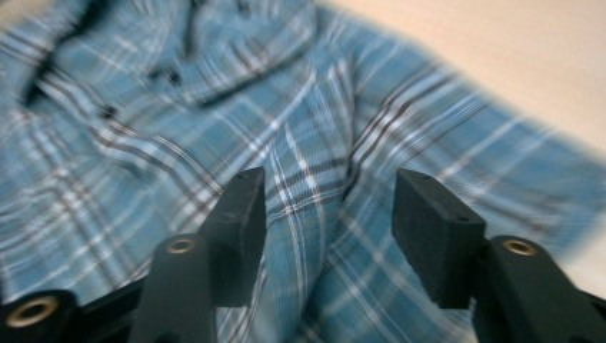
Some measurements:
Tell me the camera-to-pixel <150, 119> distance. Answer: The range from the camera to pixel <150, 119> is 25.4 cm.
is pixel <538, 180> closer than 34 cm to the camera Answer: yes
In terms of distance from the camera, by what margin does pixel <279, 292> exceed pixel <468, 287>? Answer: Pixel <279, 292> is more remote from the camera than pixel <468, 287> by 9.8 cm.
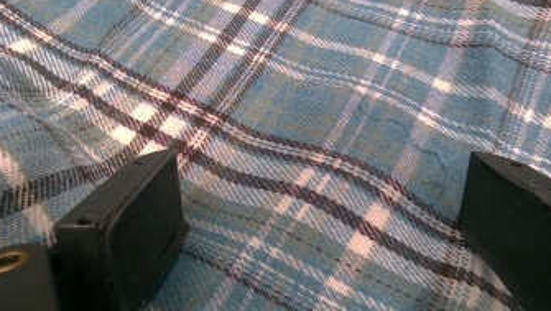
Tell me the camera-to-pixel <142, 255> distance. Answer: The range from the camera to pixel <142, 255> is 7.7 cm.
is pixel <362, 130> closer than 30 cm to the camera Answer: yes
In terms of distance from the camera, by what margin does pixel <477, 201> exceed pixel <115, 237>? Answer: Pixel <477, 201> is more remote from the camera than pixel <115, 237> by 2.1 cm.
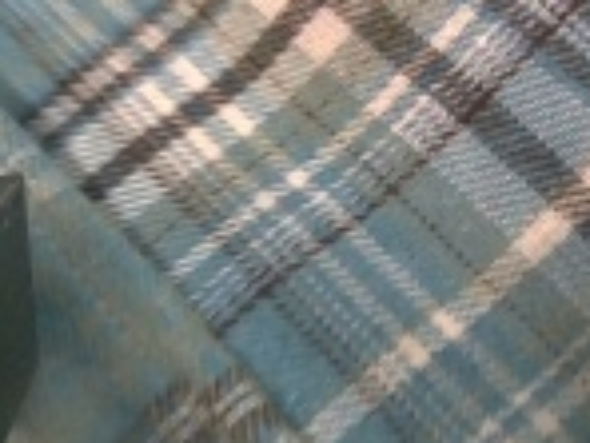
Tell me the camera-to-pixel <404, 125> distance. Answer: The range from the camera to pixel <404, 125> is 12.1 cm.
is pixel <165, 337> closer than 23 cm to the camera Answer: yes
